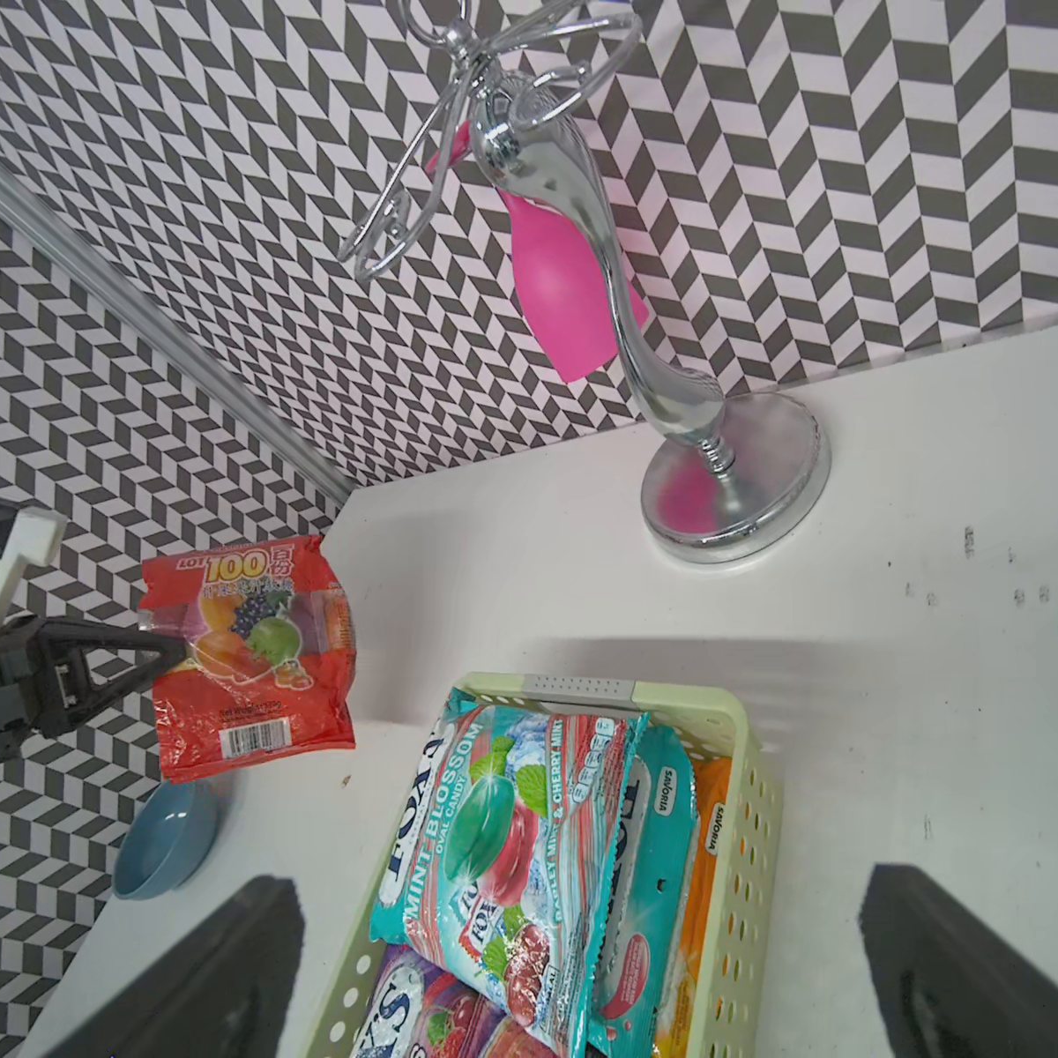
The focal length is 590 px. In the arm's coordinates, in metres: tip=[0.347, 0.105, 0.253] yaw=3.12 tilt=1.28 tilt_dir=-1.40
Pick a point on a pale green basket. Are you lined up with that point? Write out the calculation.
Pale green basket: pixel (703, 711)
Spot straight below the gripper: (858, 1057)
Gap right in the image ≈ -0.017 m
Gap up in the image ≈ 0.118 m
Image right, in the arm's axes = (cos(yaw), sin(yaw)) = (cos(3.12), sin(3.12)) = (-1.000, 0.022)
Image up, in the arm's axes = (-sin(yaw), cos(yaw)) = (-0.022, -1.000)
Move = gap right × image right + gap up × image up = -0.017 × (-1.000, 0.022) + 0.118 × (-0.022, -1.000) = (0.014, -0.118) m
New position = tip + move = (0.347, 0.105) + (0.014, -0.118) = (0.361, -0.013) m
Length of the move = √(0.014² + (-0.118)²) = 0.119 m
Lined up (within 0.02 m)? 0.119 ≥ 0.02, so no
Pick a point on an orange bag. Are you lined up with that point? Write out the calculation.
Orange bag: pixel (249, 703)
Spot straight below the gripper: (858, 1057)
Gap right in the image ≈ -0.351 m
Gap up in the image ≈ 0.203 m
Image right, in the arm's axes = (cos(yaw), sin(yaw)) = (cos(3.12), sin(3.12)) = (-1.000, 0.022)
Image up, in the arm's axes = (-sin(yaw), cos(yaw)) = (-0.022, -1.000)
Move = gap right × image right + gap up × image up = -0.351 × (-1.000, 0.022) + 0.203 × (-0.022, -1.000) = (0.347, -0.211) m
New position = tip + move = (0.347, 0.105) + (0.347, -0.211) = (0.694, -0.106) m
Length of the move = √(0.347² + (-0.211)²) = 0.406 m
Lined up (within 0.02 m)? 0.406 ≥ 0.02, so no
